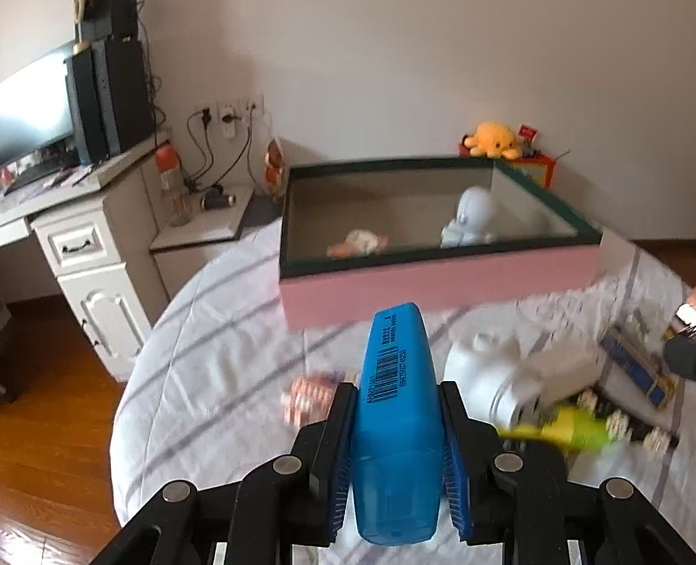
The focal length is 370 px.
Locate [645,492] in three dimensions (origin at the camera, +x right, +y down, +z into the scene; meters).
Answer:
(0.167, 0.121, 0.136)

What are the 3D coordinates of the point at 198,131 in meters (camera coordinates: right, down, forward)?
(-0.559, -0.548, 1.205)

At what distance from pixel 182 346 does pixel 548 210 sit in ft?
1.23

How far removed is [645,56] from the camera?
1.06 metres

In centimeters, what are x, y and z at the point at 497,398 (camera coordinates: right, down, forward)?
(7.5, 5.9, 17.1)

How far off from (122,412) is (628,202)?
2122 mm

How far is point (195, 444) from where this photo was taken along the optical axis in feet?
0.65

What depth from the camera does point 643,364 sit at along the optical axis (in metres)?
0.20

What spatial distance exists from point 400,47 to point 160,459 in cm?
134.2

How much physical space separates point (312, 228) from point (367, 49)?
1030mm

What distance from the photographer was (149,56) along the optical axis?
1021mm

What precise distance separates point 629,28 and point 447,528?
192.9 centimetres

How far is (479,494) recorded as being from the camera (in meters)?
0.06

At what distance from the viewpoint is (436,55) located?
113.0cm

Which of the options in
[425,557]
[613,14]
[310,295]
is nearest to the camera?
[425,557]

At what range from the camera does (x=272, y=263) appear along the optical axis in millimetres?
363

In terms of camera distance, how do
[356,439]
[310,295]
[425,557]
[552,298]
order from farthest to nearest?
1. [552,298]
2. [310,295]
3. [425,557]
4. [356,439]

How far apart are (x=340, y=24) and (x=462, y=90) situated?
51.0 centimetres

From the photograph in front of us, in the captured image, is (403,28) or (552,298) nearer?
(552,298)

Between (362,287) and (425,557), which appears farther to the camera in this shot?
(362,287)

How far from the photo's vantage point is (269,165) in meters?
1.21

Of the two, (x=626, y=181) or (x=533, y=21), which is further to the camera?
(x=626, y=181)

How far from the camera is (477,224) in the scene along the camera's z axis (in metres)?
0.31
